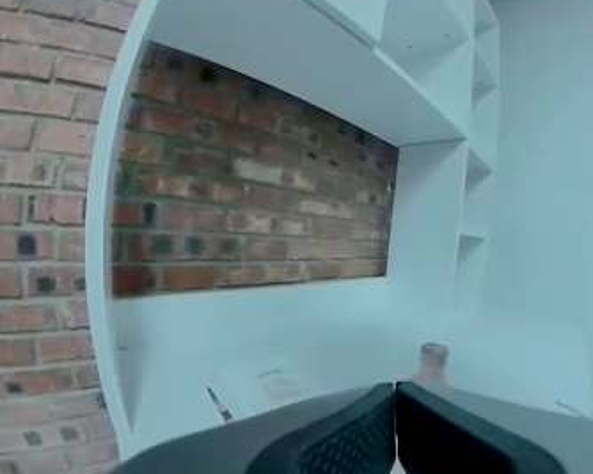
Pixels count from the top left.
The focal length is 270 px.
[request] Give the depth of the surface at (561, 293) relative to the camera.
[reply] Looks like 54.3 cm.
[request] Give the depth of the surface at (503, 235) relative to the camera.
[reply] Looks like 71.9 cm.
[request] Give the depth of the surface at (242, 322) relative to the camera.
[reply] Looks like 51.6 cm.
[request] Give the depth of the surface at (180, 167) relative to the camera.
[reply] Looks like 53.4 cm.
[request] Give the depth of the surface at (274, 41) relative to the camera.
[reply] Looks like 40.0 cm.
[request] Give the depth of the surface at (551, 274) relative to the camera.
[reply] Looks like 57.7 cm.
